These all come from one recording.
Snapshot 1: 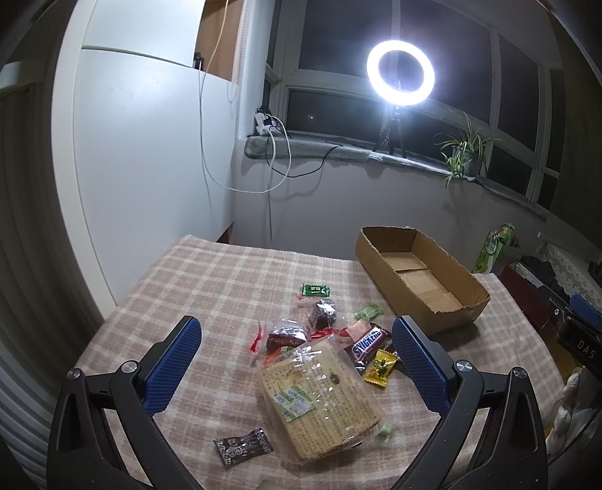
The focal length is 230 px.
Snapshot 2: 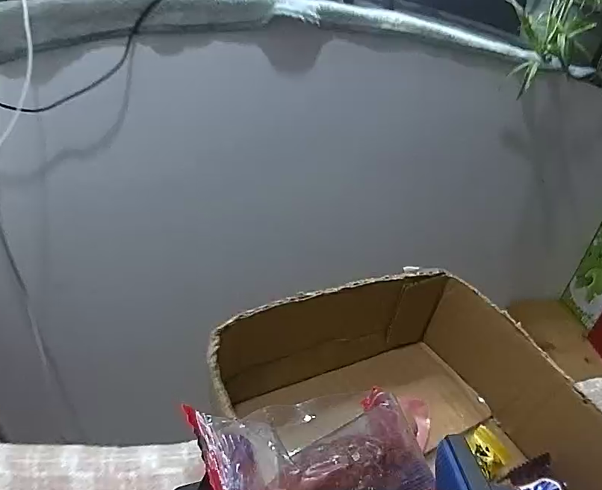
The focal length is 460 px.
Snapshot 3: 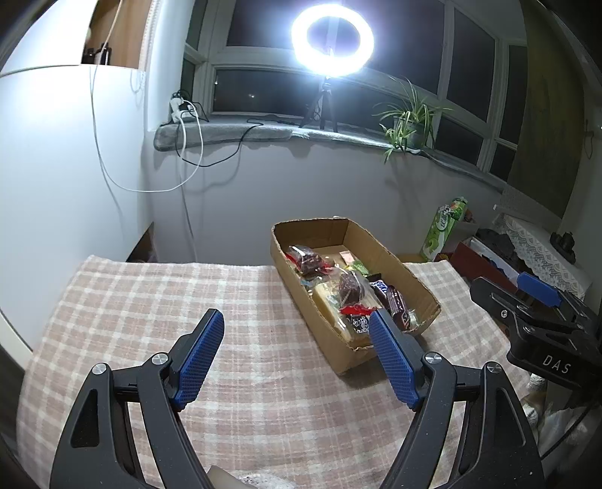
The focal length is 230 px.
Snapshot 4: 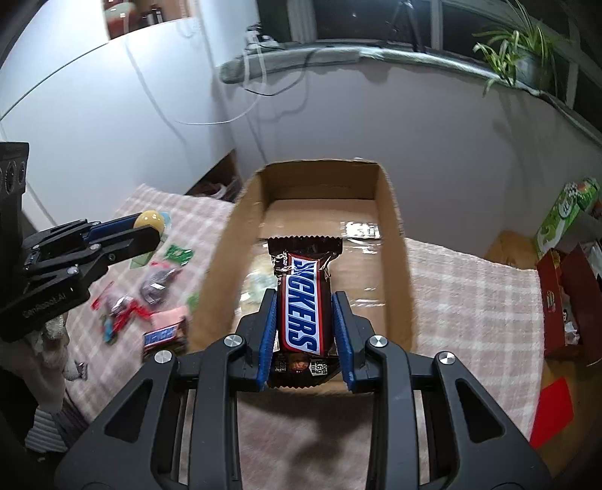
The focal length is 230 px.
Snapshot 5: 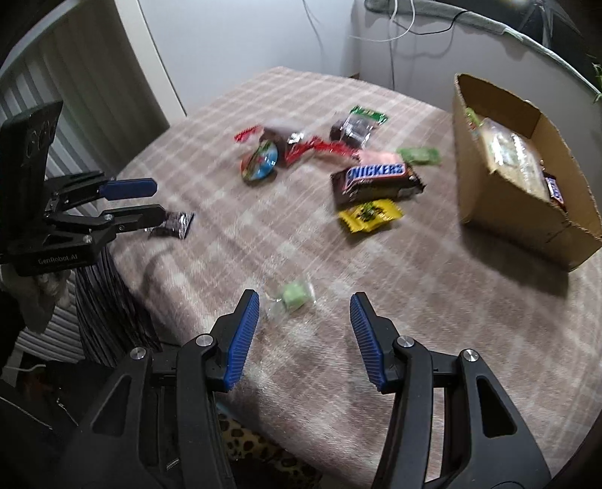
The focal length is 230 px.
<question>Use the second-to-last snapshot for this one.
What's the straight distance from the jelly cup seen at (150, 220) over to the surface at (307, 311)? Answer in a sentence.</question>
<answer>Between the jelly cup seen at (150, 220) and the surface at (307, 311), the distance is 0.122 meters.</answer>
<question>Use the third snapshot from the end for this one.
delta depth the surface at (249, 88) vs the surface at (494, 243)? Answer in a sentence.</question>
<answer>The distance from the camera to the surface at (249, 88) minus the distance to the surface at (494, 243) comes out to 0.306 meters.</answer>
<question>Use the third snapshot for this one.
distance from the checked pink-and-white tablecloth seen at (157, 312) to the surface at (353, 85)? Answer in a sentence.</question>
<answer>The straight-line distance between the checked pink-and-white tablecloth seen at (157, 312) and the surface at (353, 85) is 1.518 meters.</answer>
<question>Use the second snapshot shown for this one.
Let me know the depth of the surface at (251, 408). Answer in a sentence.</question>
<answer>From the lens, the surface at (251, 408) is about 0.241 meters away.</answer>
